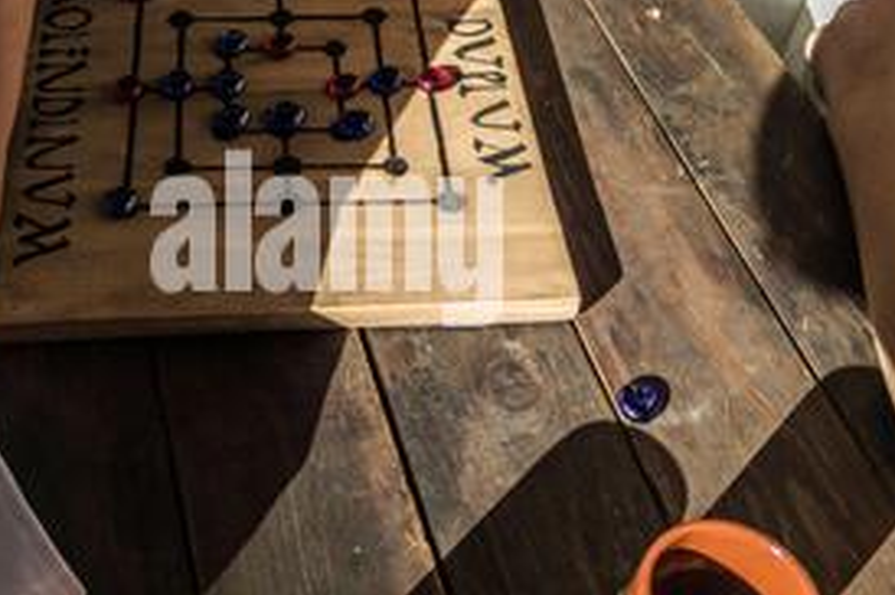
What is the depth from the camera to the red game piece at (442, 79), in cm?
75.9
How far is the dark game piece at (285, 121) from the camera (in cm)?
72.4
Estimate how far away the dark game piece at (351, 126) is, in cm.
72.3
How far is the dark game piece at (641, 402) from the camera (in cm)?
60.7
